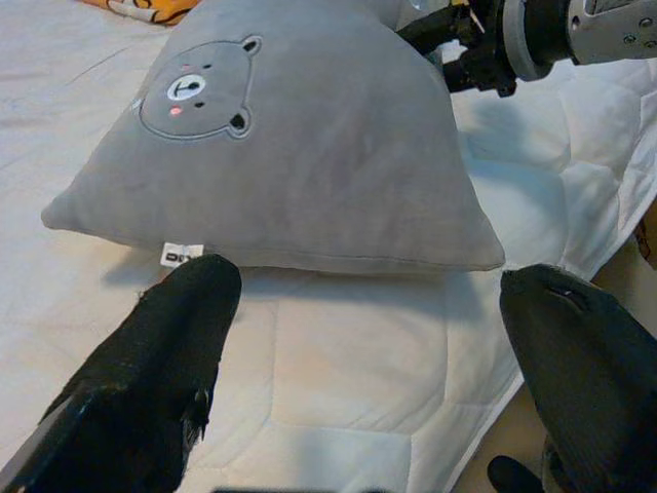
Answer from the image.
The spot at pixel [481, 328] sits 316 millimeters from the camera.
The spot at pixel [275, 30] sits 261 millimeters from the camera.
The spot at pixel [373, 142] sits 235 millimeters from the camera.
The spot at pixel [317, 419] sits 265 millimeters from the camera.
The spot at pixel [354, 16] sits 267 millimeters from the camera.
The spot at pixel [274, 163] sits 238 millimeters from the camera.
The camera sees the spot at pixel [418, 200] at a depth of 239 millimeters.
